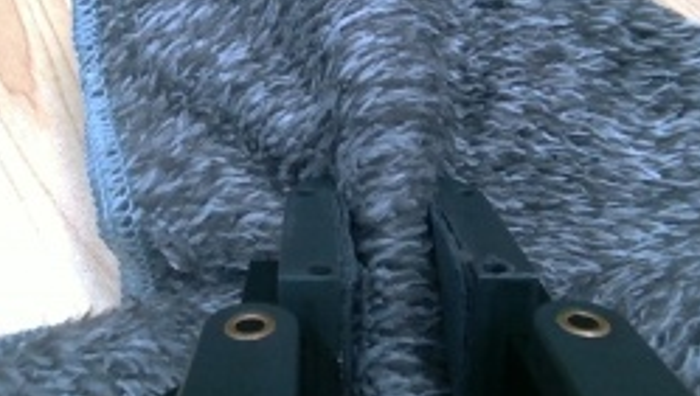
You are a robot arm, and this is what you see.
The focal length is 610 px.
nearer the camera? point (572, 265) or point (468, 102)
point (572, 265)
5 inches: is point (414, 189) farther than that from the camera? Reply YES or NO.
NO
In this photo, does point (175, 139) lie less than 8.8 inches from the point the shot was taken from? Reply YES or NO.
YES
Estimate the distance from the camera to point (468, 226). (Unit: inches) No need to be exact.
3
